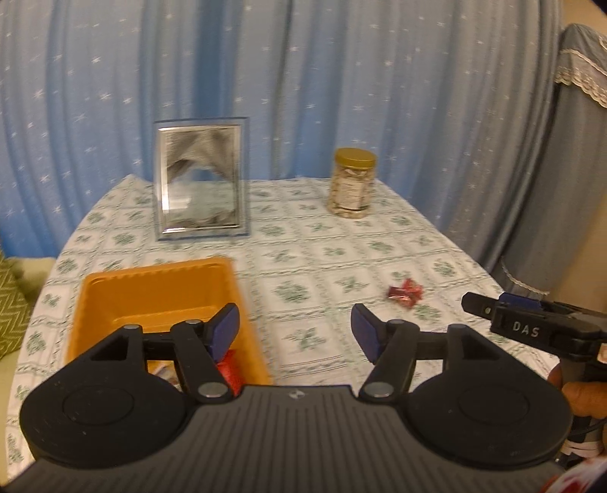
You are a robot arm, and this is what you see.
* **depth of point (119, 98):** 58 centimeters
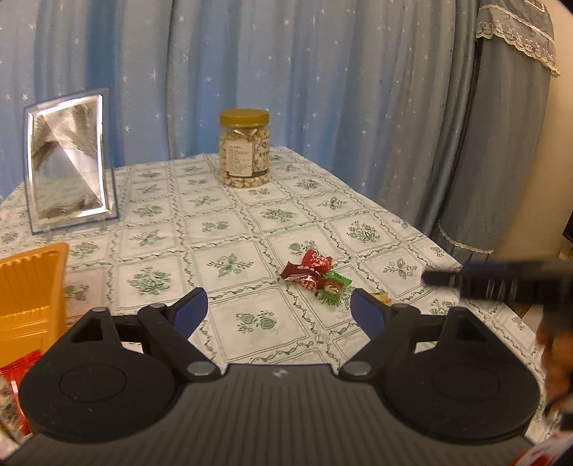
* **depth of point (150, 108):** 56 centimeters
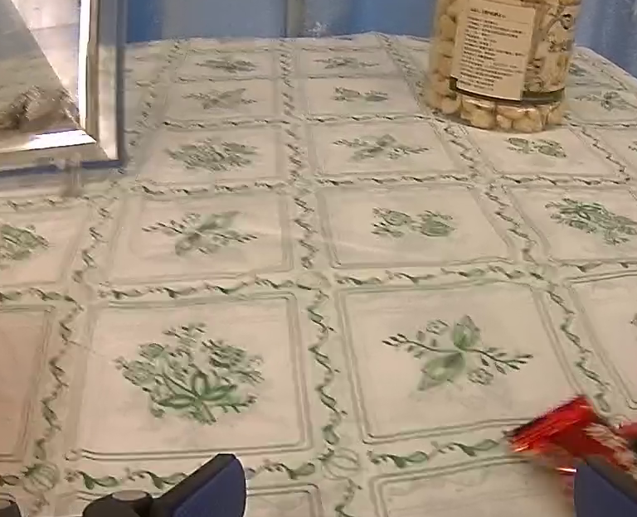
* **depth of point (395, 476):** 18 centimeters
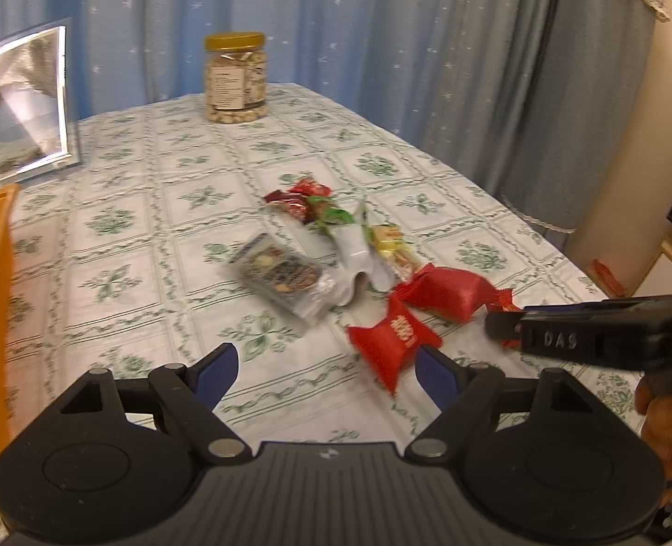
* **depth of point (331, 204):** 31 centimeters
